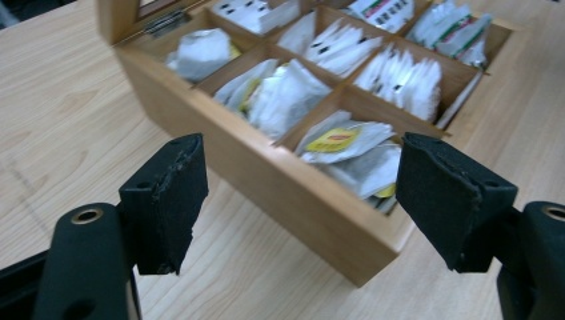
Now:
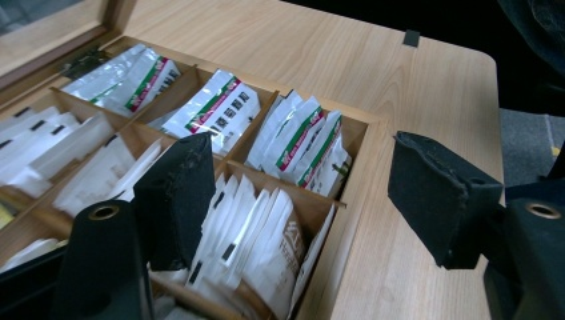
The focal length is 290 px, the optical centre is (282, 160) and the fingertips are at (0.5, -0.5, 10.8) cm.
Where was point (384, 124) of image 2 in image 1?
[528, 33]
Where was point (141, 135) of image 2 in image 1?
[324, 16]
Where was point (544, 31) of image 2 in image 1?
out of view
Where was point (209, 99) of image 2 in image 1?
out of view
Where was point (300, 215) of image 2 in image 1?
[443, 86]
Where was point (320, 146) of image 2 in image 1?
[470, 37]
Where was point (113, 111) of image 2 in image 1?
out of view
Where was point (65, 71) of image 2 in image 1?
out of view
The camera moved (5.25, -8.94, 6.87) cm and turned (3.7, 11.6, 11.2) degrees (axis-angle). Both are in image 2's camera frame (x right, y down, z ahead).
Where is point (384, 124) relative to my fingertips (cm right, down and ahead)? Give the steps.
Match in image 1: (528, 33)
Lens distortion: small
Corrected for the turn = (528, 33) rotated by (-3.7, -11.6, -11.2) degrees = (414, 35)
Disparity in y = 35 − 124 = -89 px
Pixels from centre = 35 − 160 = -125 px
Depth = (focal length × move down − pixels from centre × move ahead) ÷ disparity = (290 × (-8.94) − (-125) × 6.87) ÷ (-89) = (-2592.6 − (-858.75)) ÷ (-89) = -1733.85 ÷ (-89) = 19.5 cm
Right of the camera = (x − centre x) × depth ÷ focal length = (384 − 282) × 19.5 ÷ 290 = 6.9 cm
Down from the camera = (y − centre y) × depth ÷ focal length = (124 − 160) × 19.5 ÷ 290 = -2.4 cm
Offset = (right, down, depth) − fingertips = (6.9, -2.4, 19.5) − (0.5, -0.5, 10.8) = (6.4, -1.9, 8.7) cm
Would closing now pinch that exact spot? no
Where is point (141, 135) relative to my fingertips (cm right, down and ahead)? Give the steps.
Match in image 1: (324, 16)
Lens distortion: small
Corrected for the turn = (324, 16) rotated by (-3.7, -11.6, -11.2) degrees = (239, 39)
Disparity in x = 239 − 141 = 98 px
Pixels from centre = 239 − 282 = -43 px
Depth = (focal length × move right − pixels from centre × move ahead) ÷ disparity = (290 × 5.25 − (-43) × 6.87) ÷ 98 = (1522.5 − (-295.41)) ÷ 98 = 1817.91 ÷ 98 = 18.6 cm
Right of the camera = (x − centre x) × depth ÷ focal length = (141 − 282) × 18.6 ÷ 290 = -9.0 cm
Down from the camera = (y − centre y) × depth ÷ focal length = (135 − 160) × 18.6 ÷ 290 = -1.6 cm
Offset = (right, down, depth) − fingertips = (-9.0, -1.6, 18.6) − (0.5, -0.5, 10.8) = (-9.5, -1.1, 7.8) cm
Would closing now pinch that exact spot? no
